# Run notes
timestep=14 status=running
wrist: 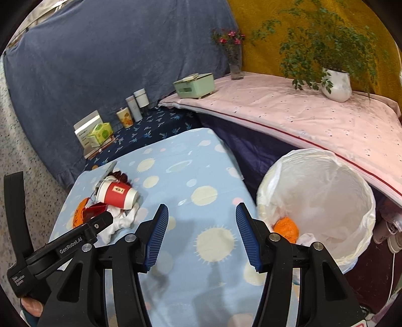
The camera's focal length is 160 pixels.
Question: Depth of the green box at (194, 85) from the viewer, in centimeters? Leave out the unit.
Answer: 67.3

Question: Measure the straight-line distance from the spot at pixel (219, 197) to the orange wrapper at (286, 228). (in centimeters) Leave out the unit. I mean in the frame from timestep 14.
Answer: 25.3

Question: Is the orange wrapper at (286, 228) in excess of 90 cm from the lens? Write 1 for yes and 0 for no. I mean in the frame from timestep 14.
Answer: 0

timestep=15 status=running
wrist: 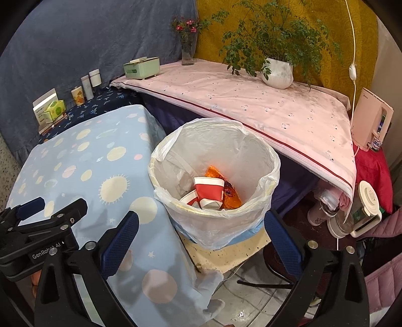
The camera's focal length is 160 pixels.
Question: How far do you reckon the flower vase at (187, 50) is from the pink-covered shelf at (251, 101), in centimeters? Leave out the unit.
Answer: 89.2

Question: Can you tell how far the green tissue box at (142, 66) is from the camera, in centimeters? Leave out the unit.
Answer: 63.8

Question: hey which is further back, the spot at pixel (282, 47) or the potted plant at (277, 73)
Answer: potted plant at (277, 73)

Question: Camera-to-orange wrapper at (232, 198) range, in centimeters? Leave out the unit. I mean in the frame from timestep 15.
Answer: 42.5

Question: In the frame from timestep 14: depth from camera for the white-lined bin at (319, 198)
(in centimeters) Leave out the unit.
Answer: 31.8

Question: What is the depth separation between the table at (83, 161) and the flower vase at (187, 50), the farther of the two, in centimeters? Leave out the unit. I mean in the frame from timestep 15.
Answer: 61.9

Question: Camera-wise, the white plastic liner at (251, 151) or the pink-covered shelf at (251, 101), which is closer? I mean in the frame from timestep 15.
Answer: white plastic liner

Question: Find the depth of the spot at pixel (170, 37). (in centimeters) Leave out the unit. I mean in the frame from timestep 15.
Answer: 91.5

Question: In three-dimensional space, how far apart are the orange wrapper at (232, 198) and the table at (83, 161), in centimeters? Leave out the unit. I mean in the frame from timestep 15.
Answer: 42.2

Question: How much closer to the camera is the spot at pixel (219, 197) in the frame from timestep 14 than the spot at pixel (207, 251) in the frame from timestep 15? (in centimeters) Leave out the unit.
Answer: 10.0

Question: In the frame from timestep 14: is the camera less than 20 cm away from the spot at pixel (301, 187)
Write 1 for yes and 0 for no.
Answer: 0

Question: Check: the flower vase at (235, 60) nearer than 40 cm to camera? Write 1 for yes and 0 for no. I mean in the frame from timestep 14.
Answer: 0

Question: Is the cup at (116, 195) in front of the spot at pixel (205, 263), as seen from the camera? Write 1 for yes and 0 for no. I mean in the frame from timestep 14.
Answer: 0

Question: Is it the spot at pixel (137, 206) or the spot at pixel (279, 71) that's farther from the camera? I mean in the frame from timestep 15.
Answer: spot at pixel (279, 71)

